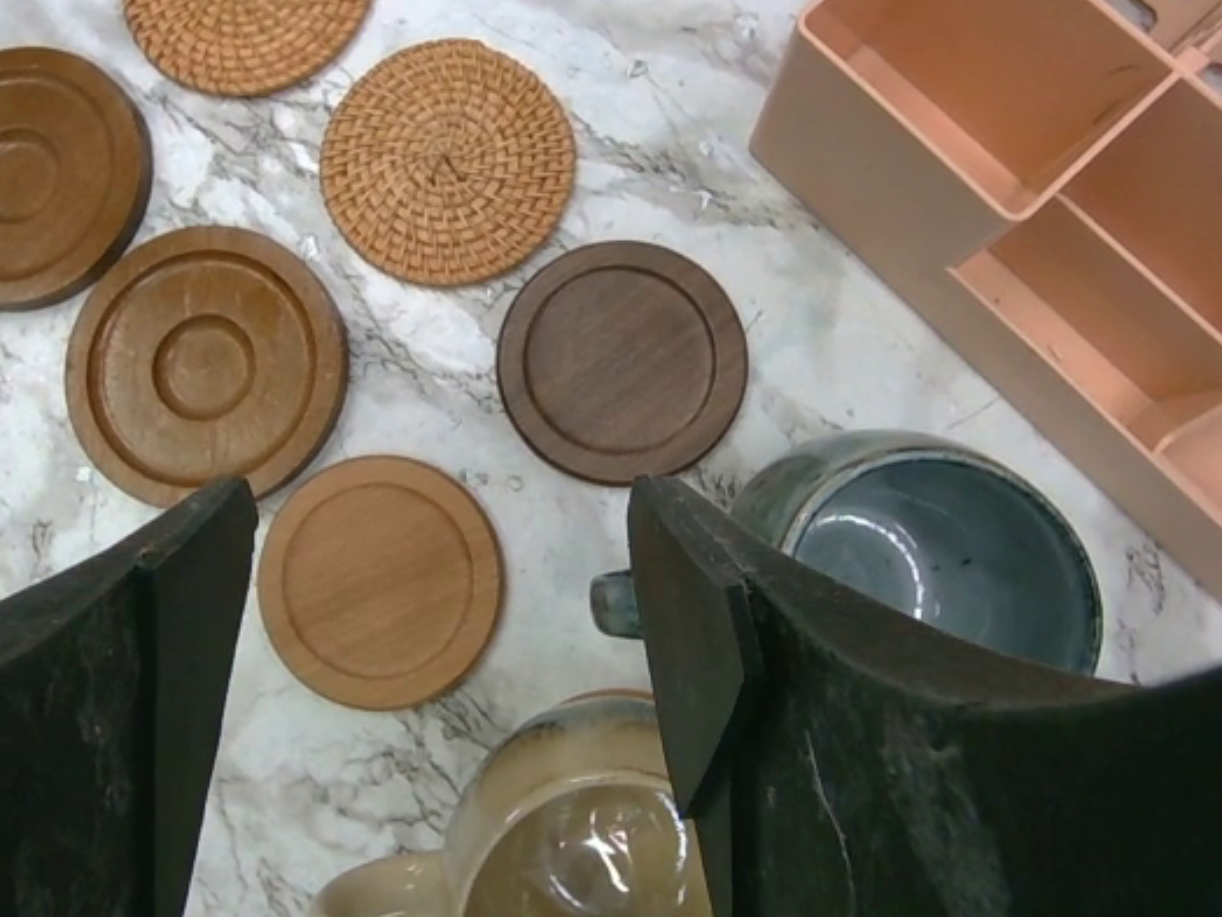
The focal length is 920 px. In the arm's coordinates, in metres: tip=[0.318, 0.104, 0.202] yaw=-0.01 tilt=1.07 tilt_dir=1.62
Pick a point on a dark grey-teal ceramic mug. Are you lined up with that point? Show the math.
Dark grey-teal ceramic mug: at (915, 521)
Where the gripper would land, going straight down: (515, 526)
Offset right in the image ≈ 0.131 m
Offset up in the image ≈ -0.001 m
Image right, in the arm's axes = (cos(yaw), sin(yaw)) = (cos(-0.01), sin(-0.01)) = (1.000, -0.010)
Image up, in the arm's axes = (-sin(yaw), cos(yaw)) = (0.010, 1.000)
Move = offset right × image right + offset up × image up = 0.131 × (1.000, -0.010) + (-0.001) × (0.010, 1.000) = (0.131, -0.002) m
Goal = tip + move = (0.318, 0.104) + (0.131, -0.002) = (0.449, 0.102) m
Distance to move = √(0.131² + (-0.002)²) = 0.131 m
Lined up (within 0.02 m)? 0.131 ≥ 0.02, so no
